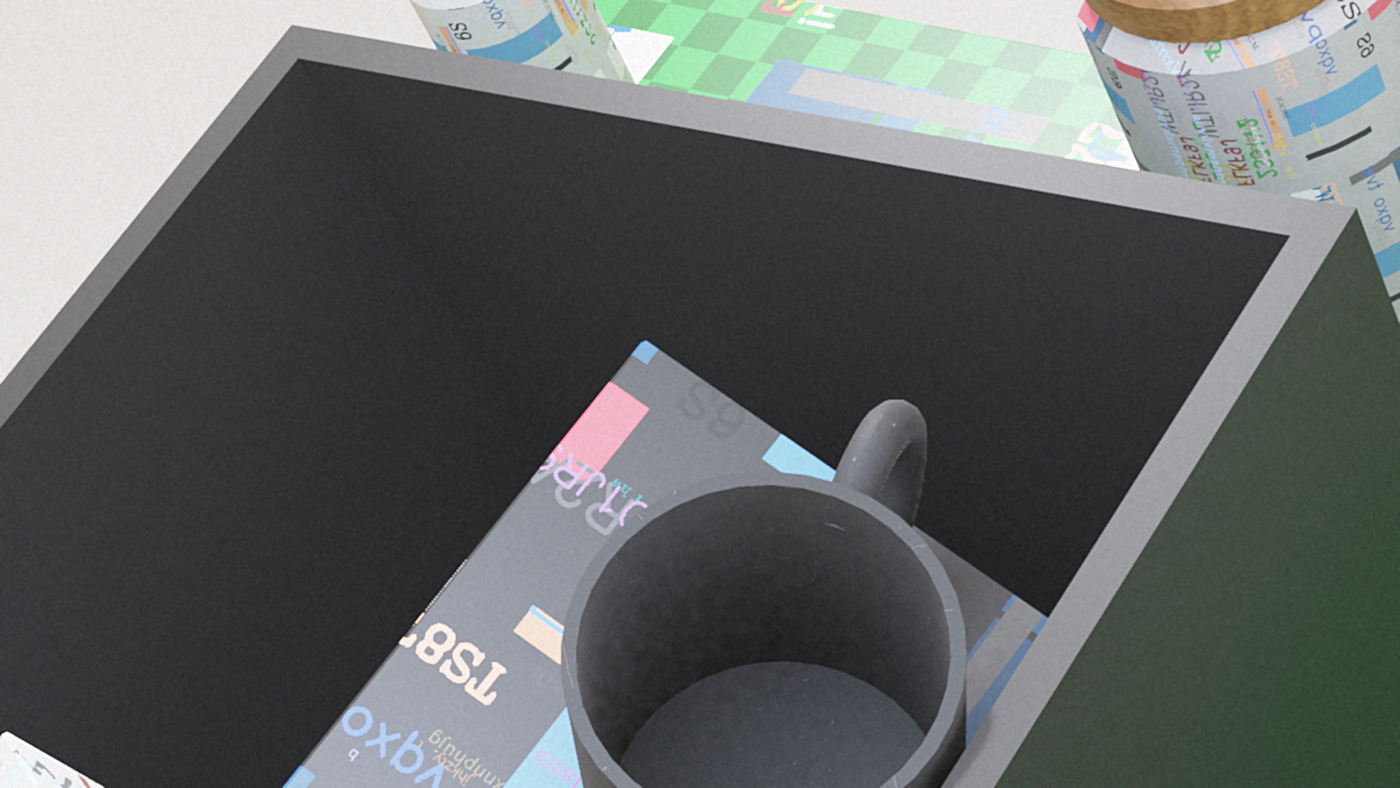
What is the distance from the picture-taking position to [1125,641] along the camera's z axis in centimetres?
79.3

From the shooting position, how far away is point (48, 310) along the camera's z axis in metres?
2.512

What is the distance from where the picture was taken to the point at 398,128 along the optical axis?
3.294ft

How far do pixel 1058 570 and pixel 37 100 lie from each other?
176.6 cm

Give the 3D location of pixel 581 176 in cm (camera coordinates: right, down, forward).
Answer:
(-2.8, -5.1, 97.4)

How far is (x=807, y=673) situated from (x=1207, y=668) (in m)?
0.093

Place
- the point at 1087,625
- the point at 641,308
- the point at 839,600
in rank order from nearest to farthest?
the point at 1087,625 < the point at 839,600 < the point at 641,308

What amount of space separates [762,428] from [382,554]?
0.636 ft

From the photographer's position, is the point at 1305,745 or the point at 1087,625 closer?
the point at 1087,625

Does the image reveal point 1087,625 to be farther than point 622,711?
No

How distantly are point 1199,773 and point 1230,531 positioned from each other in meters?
0.049

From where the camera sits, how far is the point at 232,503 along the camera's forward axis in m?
1.014

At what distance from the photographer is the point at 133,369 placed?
979mm

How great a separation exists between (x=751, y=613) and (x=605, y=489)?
57mm

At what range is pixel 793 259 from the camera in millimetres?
950

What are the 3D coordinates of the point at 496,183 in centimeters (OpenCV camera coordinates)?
(-4.9, -5.1, 99.9)

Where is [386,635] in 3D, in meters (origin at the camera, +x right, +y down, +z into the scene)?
(-0.081, 0.063, 1.068)

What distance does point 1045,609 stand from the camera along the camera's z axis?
101.4cm

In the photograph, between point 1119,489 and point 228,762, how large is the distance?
0.239m

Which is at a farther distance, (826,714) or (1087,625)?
(826,714)

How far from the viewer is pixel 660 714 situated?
0.868m

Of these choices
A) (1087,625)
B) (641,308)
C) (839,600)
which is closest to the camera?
(1087,625)

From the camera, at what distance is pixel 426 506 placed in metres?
1.071
